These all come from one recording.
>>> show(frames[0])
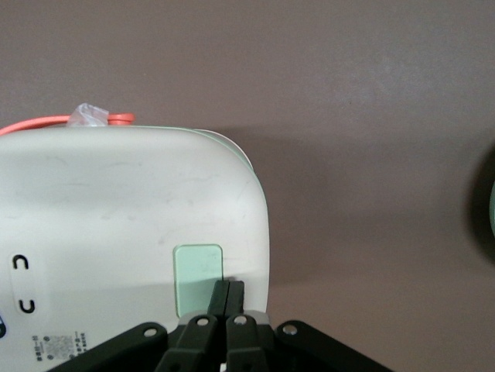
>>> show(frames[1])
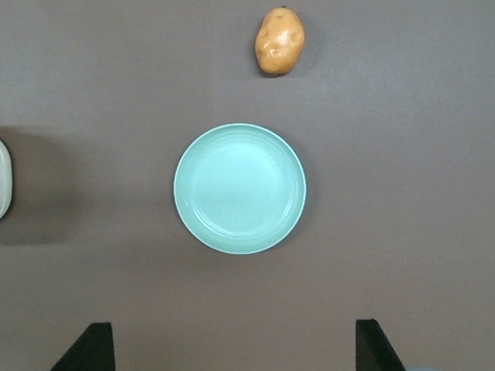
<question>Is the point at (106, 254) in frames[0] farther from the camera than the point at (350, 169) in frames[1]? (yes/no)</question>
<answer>No</answer>
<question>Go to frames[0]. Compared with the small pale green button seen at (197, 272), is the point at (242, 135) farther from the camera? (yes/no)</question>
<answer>Yes</answer>
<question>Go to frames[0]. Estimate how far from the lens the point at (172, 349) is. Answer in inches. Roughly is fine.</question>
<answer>3 inches</answer>
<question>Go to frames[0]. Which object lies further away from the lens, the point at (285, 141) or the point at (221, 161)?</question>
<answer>The point at (285, 141)</answer>
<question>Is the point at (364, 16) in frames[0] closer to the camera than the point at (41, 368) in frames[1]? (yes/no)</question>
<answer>Yes</answer>
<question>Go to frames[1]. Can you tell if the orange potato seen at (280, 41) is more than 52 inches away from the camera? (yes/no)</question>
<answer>No</answer>
